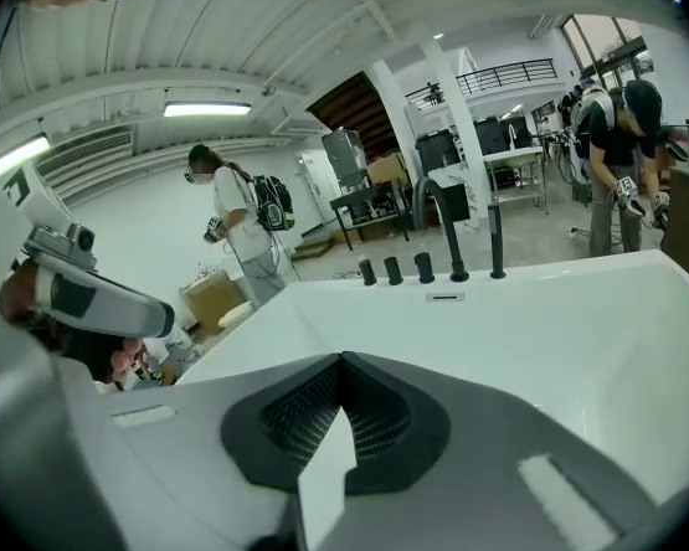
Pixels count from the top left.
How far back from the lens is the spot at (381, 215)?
2911 millimeters
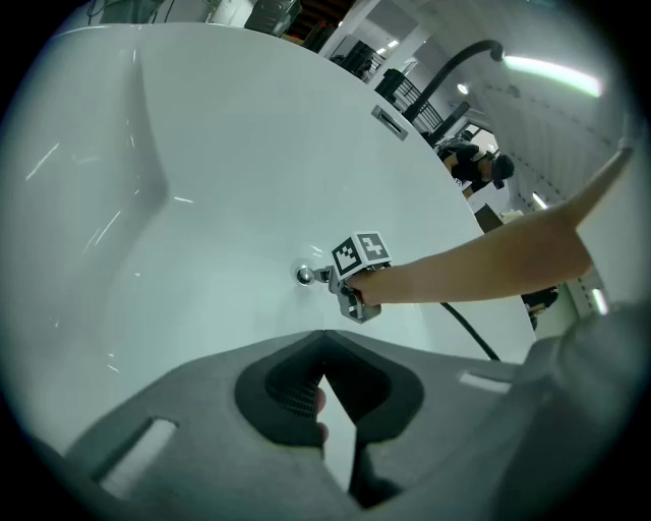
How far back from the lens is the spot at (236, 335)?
334 millimeters
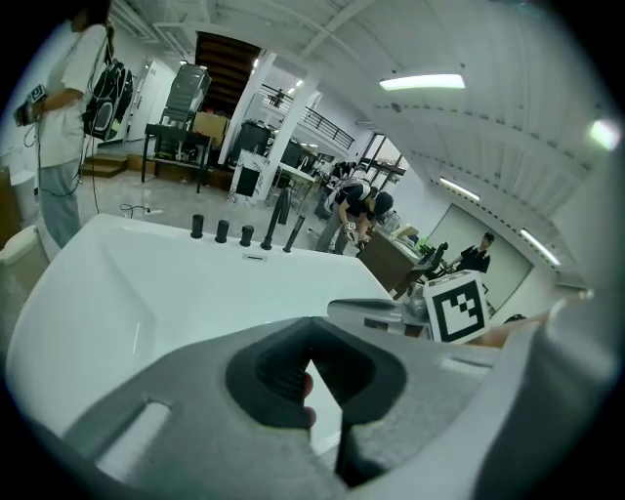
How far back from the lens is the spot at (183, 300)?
546 millimeters
